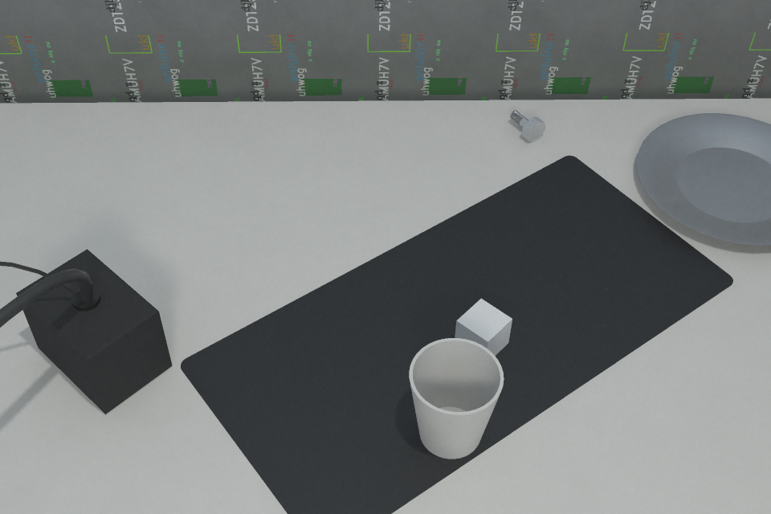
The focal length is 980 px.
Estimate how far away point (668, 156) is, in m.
1.168
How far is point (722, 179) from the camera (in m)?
1.148
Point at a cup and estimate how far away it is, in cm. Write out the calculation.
Location: (454, 389)
Edge pixels: (449, 338), (470, 452)
Apparent size = √((470 - 449)² + (452 - 338)²) = 116 px
Physical size ≈ 10.5 cm
Distance from the camera = focal length × physical size / apparent size = 980 × 10.5 / 116 = 88.7 cm
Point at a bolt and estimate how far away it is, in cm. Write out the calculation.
Location: (529, 126)
Edge pixels: (512, 113), (541, 134)
Apparent size = √((541 - 512)² + (134 - 113)²) = 36 px
Physical size ≈ 4.6 cm
Distance from the camera = focal length × physical size / apparent size = 980 × 4.6 / 36 = 125.2 cm
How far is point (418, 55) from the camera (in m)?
1.310
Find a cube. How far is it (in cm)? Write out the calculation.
Location: (485, 326)
Edge pixels: (462, 315), (509, 336)
Apparent size = √((509 - 462)² + (336 - 315)²) = 51 px
Physical size ≈ 5.1 cm
Distance from the camera = focal length × physical size / apparent size = 980 × 5.1 / 51 = 98.0 cm
